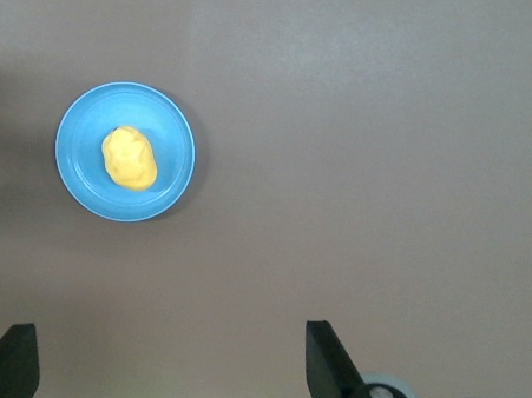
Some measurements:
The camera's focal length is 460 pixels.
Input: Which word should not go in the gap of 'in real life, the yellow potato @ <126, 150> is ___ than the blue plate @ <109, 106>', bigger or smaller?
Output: bigger
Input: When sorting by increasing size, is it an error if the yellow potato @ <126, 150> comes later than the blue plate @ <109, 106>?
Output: yes
